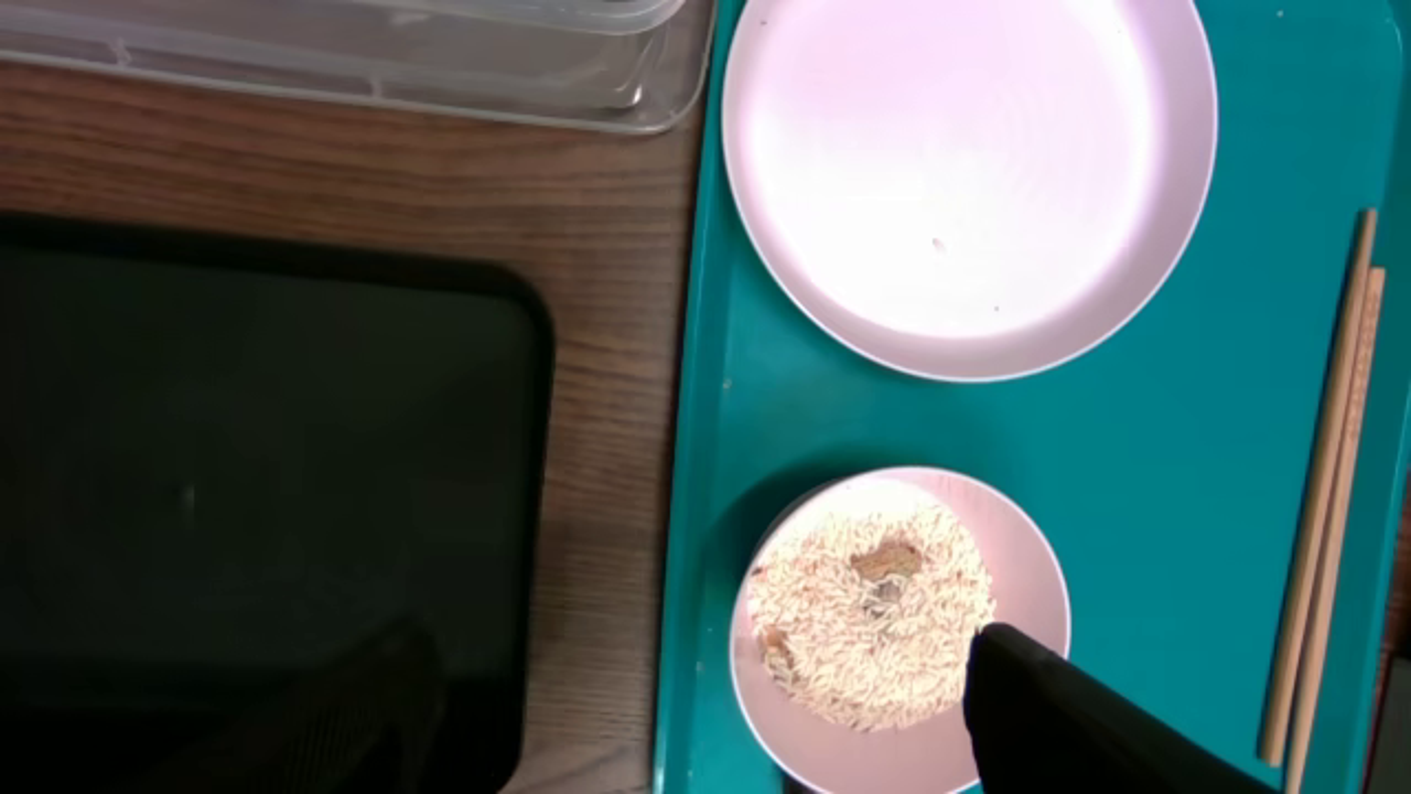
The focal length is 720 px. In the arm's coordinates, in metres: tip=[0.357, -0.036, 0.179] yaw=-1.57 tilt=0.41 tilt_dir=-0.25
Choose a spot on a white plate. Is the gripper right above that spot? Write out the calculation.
White plate: at (973, 135)
Spot straight below the gripper: (653, 459)
Gap right in the image ≈ 0.121 m
Gap up in the image ≈ 0.127 m
Image right, in the arm's axes = (cos(yaw), sin(yaw)) = (cos(-1.57), sin(-1.57)) = (0.001, -1.000)
Image up, in the arm's axes = (-sin(yaw), cos(yaw)) = (1.000, 0.001)
Move = gap right × image right + gap up × image up = 0.121 × (0.001, -1.000) + 0.127 × (1.000, 0.001) = (0.127, -0.121) m
New position = tip + move = (0.357, -0.036) + (0.127, -0.121) = (0.484, -0.157) m
Distance to move = √(0.127² + (-0.121)²) = 0.175 m
Lined up (within 0.02 m)? 0.175 ≥ 0.02, so no
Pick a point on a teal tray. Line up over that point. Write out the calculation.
Teal tray: at (1143, 444)
Spot straight below the gripper: (653, 459)
Gap right in the image ≈ 0.201 m
Gap up in the image ≈ 0.007 m
Image right, in the arm's axes = (cos(yaw), sin(yaw)) = (cos(-1.57), sin(-1.57)) = (0.001, -1.000)
Image up, in the arm's axes = (-sin(yaw), cos(yaw)) = (1.000, 0.001)
Move = gap right × image right + gap up × image up = 0.201 × (0.001, -1.000) + 0.007 × (1.000, 0.001) = (0.007, -0.201) m
New position = tip + move = (0.357, -0.036) + (0.007, -0.201) = (0.364, -0.237) m
Distance to move = √(0.007² + (-0.201)²) = 0.201 m
Lined up to begin with (within 0.02 m)? 0.201 ≥ 0.02, so no
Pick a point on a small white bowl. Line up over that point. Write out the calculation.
Small white bowl: at (913, 759)
Spot straight below the gripper: (653, 459)
Gap right in the image ≈ 0.095 m
Gap up in the image ≈ -0.107 m
Image right, in the arm's axes = (cos(yaw), sin(yaw)) = (cos(-1.57), sin(-1.57)) = (0.001, -1.000)
Image up, in the arm's axes = (-sin(yaw), cos(yaw)) = (1.000, 0.001)
Move = gap right × image right + gap up × image up = 0.095 × (0.001, -1.000) + (-0.107) × (1.000, 0.001) = (-0.107, -0.095) m
New position = tip + move = (0.357, -0.036) + (-0.107, -0.095) = (0.250, -0.131) m
Distance to move = √((-0.107)² + (-0.095)²) = 0.143 m
Lined up to begin with (within 0.02 m)? 0.143 ≥ 0.02, so no
